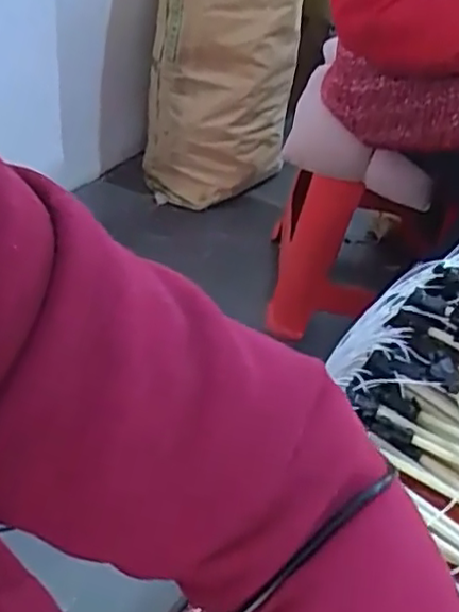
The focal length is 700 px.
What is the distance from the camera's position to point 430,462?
0.46 meters

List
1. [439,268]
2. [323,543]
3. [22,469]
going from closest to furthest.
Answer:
[22,469]
[323,543]
[439,268]

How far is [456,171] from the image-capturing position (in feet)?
3.38

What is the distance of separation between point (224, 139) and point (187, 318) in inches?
55.90

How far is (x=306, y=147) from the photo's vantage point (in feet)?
3.91

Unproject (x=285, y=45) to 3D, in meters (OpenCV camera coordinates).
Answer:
(0.123, -0.577, 1.524)

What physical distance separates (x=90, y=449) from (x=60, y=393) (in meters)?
0.02

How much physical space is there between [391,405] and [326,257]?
95.4 centimetres

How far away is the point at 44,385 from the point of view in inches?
7.54

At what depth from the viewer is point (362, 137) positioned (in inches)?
43.81

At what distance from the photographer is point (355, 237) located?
5.544 feet

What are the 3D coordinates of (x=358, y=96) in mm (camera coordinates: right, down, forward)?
(198, -322, 1061)

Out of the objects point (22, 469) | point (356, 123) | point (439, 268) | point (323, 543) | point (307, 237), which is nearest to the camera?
point (22, 469)

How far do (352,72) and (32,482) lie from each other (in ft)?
3.13

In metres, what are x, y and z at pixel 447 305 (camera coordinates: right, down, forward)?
(0.144, -0.001, 0.467)

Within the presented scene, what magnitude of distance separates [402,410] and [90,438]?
12.65 inches

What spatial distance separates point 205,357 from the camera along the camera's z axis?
228mm

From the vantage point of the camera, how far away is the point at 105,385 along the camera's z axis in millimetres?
196

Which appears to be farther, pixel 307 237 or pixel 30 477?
pixel 307 237

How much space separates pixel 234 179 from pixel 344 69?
643 millimetres

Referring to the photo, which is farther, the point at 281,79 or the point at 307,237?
the point at 281,79

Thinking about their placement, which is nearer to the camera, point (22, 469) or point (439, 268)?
point (22, 469)

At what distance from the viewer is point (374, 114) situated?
1048mm
